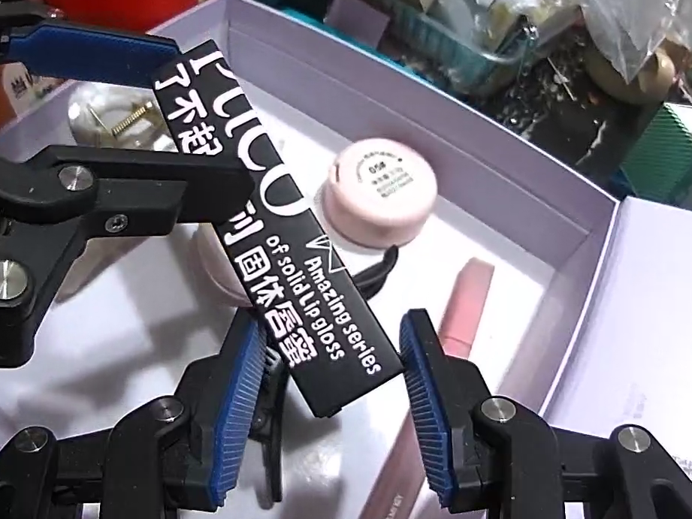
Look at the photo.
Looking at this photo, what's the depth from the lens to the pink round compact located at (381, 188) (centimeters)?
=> Around 19.9 centimetres.
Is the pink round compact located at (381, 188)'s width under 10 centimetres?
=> Yes.
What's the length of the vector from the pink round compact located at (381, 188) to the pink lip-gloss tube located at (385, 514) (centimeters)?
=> Roughly 13.1 centimetres in a straight line.
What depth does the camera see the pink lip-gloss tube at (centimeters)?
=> The pink lip-gloss tube sits about 12.9 centimetres away.
